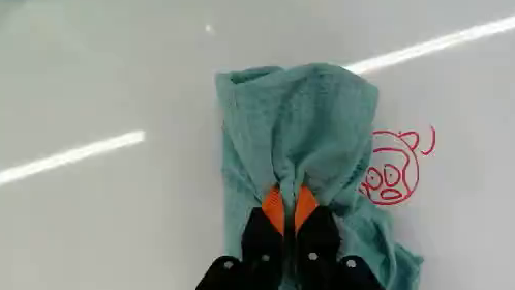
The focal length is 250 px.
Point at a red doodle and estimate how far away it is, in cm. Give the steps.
Location: (392, 178)
Opposite edges: (389, 206), (406, 131)
Apparent size = √((406 - 389)² + (206 - 131)²) = 77 px
Actual size ≈ 6.8 cm
Distance = focal length · actual size / apparent size = 250 · 6.8 / 77 = 22.1 cm
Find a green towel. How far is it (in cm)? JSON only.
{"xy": [299, 117], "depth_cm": 15.8}
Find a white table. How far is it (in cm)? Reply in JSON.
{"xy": [506, 211], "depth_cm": 20.4}
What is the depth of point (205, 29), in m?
0.242
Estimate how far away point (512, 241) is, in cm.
20.0
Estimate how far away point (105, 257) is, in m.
0.214
